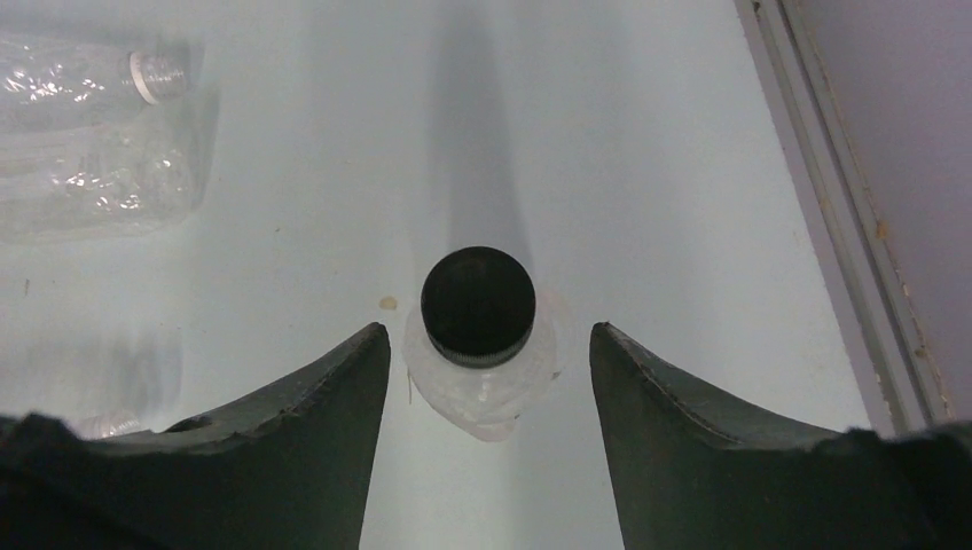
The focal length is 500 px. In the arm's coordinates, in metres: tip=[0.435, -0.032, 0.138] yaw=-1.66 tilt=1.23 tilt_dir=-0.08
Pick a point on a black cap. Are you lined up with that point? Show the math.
Black cap: at (477, 289)
Where the gripper would land if it went straight down: (487, 334)
Error right in the image ≈ -0.001 m
Error up in the image ≈ 0.005 m
Image right, in the arm's axes = (cos(yaw), sin(yaw)) = (cos(-1.66), sin(-1.66)) = (-0.089, -0.996)
Image up, in the arm's axes = (-sin(yaw), cos(yaw)) = (0.996, -0.089)
Move = error right · image right + error up · image up = -0.001 · (-0.089, -0.996) + 0.005 · (0.996, -0.089) = (0.005, 0.001) m
Target = tip + move = (0.435, -0.032) + (0.005, 0.001) = (0.440, -0.031) m
Distance to move = √(0.005² + 0.001²) = 0.005 m
Lined up (within 0.02 m)? 0.005 < 0.02, so yes
